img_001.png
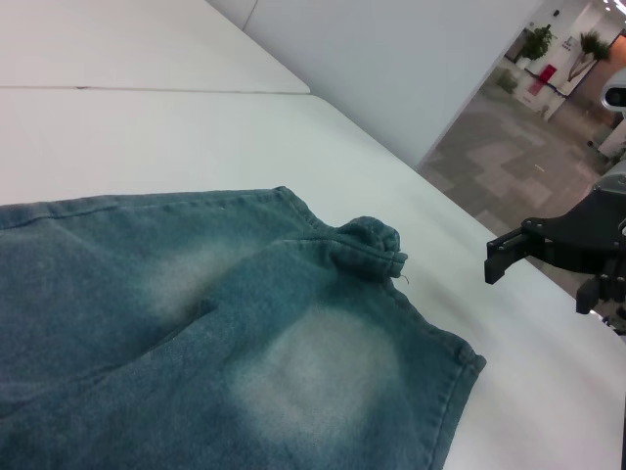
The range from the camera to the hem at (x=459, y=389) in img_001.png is 46.8 centimeters.
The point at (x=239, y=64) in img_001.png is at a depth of 84.9 centimeters.
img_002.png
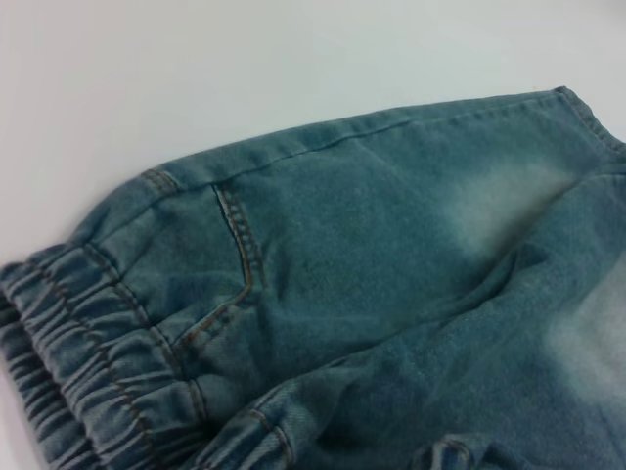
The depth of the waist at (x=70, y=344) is 21.8 centimeters.
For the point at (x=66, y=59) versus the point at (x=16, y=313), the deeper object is the point at (x=66, y=59).
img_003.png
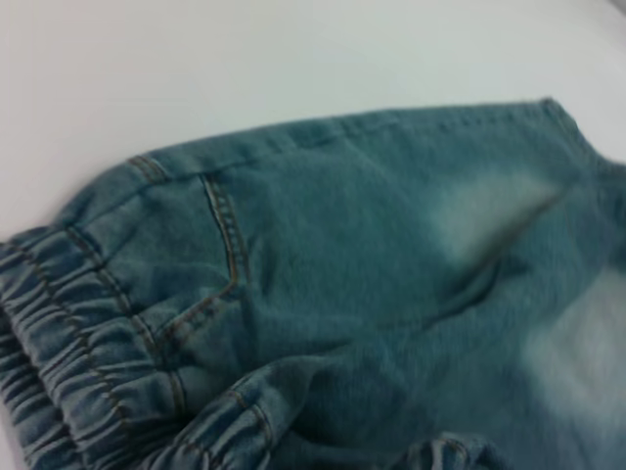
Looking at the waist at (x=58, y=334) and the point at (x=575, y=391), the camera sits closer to the waist at (x=58, y=334).
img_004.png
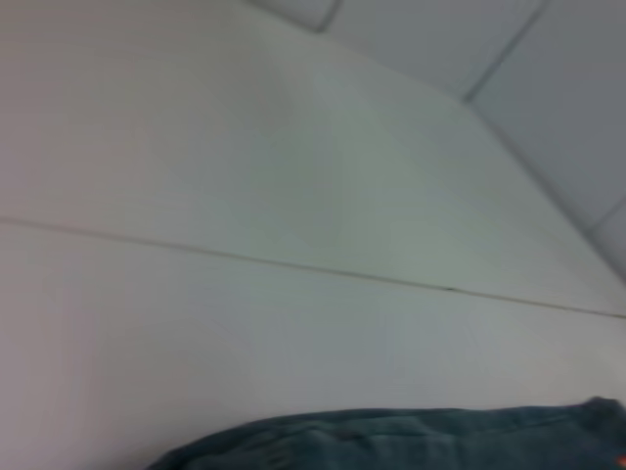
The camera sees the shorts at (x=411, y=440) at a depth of 38.3 centimeters.
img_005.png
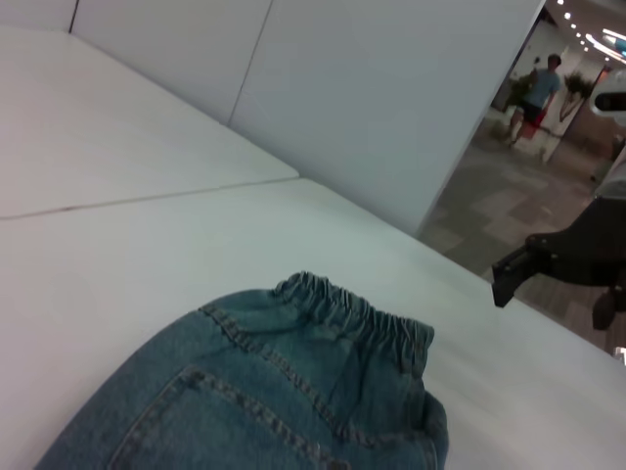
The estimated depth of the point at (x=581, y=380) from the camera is 64.5 centimeters.
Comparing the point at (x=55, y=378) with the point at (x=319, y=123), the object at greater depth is the point at (x=319, y=123).
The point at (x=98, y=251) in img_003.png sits 24.2 centimeters from the camera.
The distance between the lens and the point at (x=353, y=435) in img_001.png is 36.6 centimeters.
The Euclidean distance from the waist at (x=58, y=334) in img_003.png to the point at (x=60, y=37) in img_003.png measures 18.6 centimeters.
